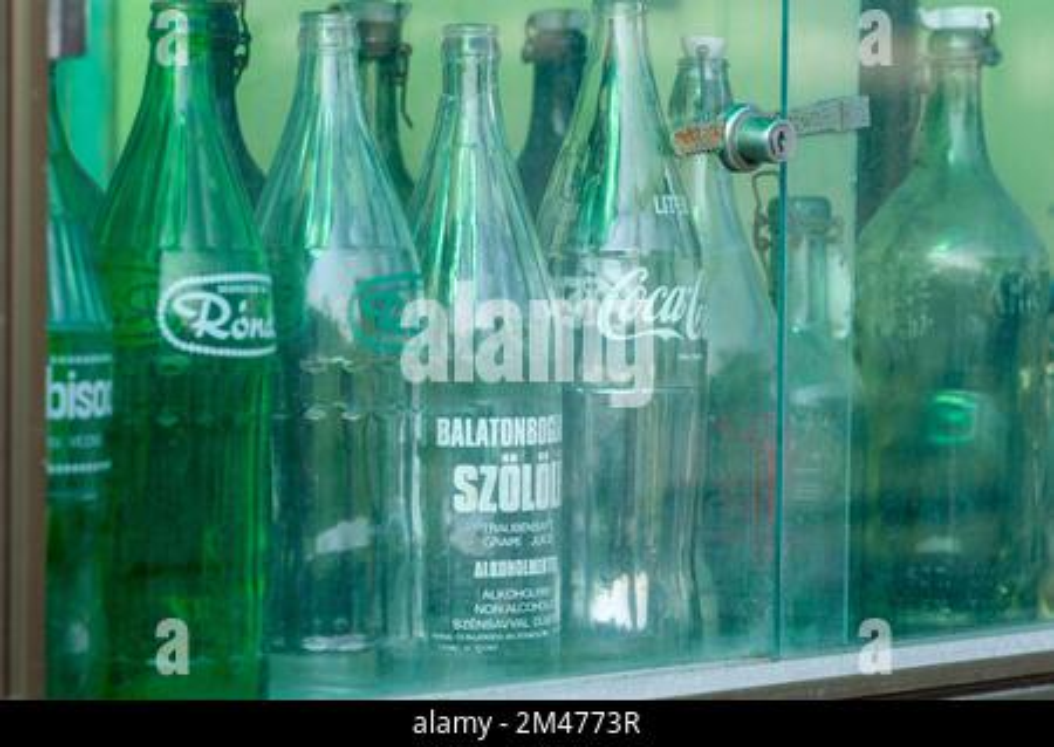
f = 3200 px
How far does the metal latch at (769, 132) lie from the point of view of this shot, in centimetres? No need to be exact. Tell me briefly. Roughly 155 cm from the viewpoint.
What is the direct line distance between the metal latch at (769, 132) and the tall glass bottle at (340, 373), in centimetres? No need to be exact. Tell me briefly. Somewhere around 24 cm.
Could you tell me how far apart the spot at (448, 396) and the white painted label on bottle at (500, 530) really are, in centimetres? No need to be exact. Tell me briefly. Close to 7 cm.
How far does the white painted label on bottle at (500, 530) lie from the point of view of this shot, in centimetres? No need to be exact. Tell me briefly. I'd say 150 cm.
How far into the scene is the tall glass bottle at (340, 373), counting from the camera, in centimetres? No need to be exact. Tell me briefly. Roughly 149 cm from the viewpoint.
